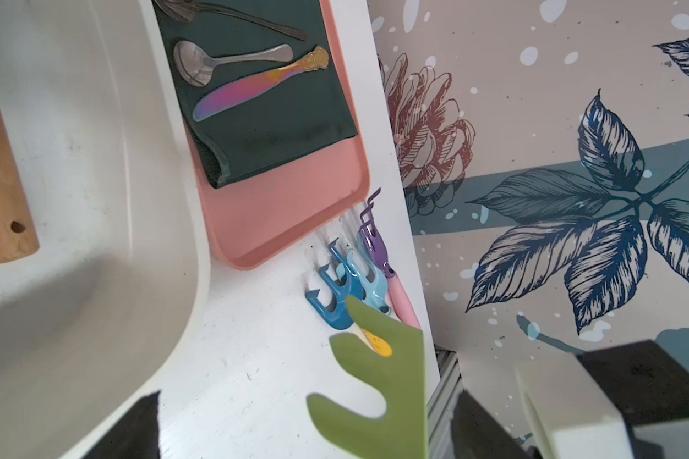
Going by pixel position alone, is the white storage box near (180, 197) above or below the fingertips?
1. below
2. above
2
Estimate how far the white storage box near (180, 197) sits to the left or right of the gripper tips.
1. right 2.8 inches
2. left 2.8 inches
2
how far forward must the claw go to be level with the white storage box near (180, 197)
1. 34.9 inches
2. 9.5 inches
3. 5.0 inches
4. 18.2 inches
3
